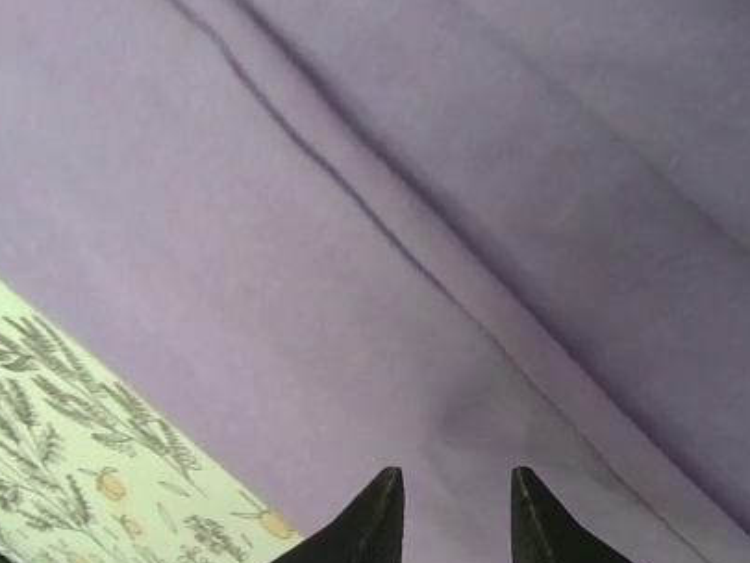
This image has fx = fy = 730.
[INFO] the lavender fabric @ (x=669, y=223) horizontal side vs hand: Right
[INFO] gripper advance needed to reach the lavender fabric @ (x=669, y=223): 16 mm
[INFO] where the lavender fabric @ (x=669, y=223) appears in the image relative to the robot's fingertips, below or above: Above
